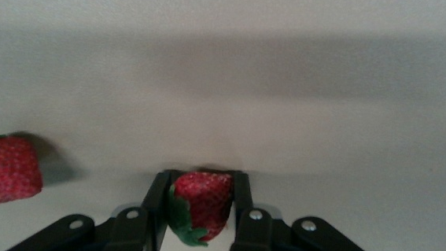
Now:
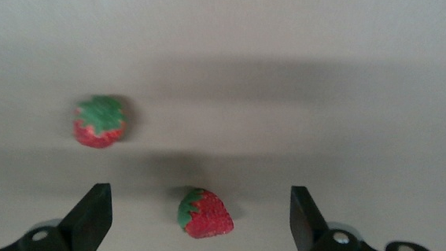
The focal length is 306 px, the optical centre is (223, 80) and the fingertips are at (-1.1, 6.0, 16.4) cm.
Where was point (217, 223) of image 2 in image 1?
out of view
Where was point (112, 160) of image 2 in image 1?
out of view
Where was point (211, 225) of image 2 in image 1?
out of view
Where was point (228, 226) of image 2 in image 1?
[26, 187]
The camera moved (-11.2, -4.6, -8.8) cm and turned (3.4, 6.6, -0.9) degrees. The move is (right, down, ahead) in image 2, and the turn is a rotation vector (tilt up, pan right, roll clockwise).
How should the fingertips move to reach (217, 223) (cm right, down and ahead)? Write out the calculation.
Match in image 1: out of view, so can't triangulate
Estimated depth ≈ 21.1 cm
Right of the camera = (x − centre x) × depth ÷ focal length = (217 − 223) × 21.1 ÷ 306 = -0.4 cm
Down from the camera = (y − centre y) × depth ÷ focal length = (223 − 80) × 21.1 ÷ 306 = 9.9 cm
From the fingertips = (right, down, depth) − fingertips = (-0.4, 9.9, 21.1) − (-1.1, 6.0, 16.4) = (0.7, 3.9, 4.7) cm
Between the fingers? no
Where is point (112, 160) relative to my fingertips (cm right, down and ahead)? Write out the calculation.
Match in image 1: out of view, so can't triangulate
Estimated depth ≈ 21.9 cm
Right of the camera = (x − centre x) × depth ÷ focal length = (112 − 223) × 21.9 ÷ 306 = -7.9 cm
Down from the camera = (y − centre y) × depth ÷ focal length = (160 − 80) × 21.9 ÷ 306 = 5.7 cm
From the fingertips = (right, down, depth) − fingertips = (-7.9, 5.7, 21.9) − (-1.1, 6.0, 16.4) = (-6.8, -0.3, 5.5) cm
Between the fingers? no
